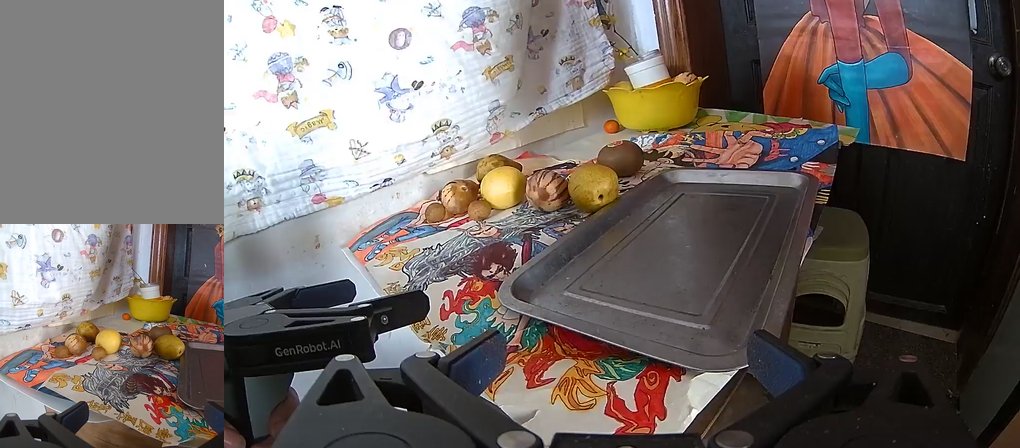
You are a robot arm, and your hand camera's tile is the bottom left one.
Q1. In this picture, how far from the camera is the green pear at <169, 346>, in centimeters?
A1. Around 35.3 cm

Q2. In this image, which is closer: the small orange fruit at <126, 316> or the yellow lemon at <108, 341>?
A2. The yellow lemon

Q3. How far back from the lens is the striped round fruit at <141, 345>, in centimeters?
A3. Around 36.3 cm

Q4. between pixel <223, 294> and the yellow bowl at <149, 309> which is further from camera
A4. Pixel <223, 294>

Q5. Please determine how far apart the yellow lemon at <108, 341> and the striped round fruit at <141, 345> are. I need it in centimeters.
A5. Around 7.0 cm

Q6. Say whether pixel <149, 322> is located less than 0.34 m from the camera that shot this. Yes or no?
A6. No

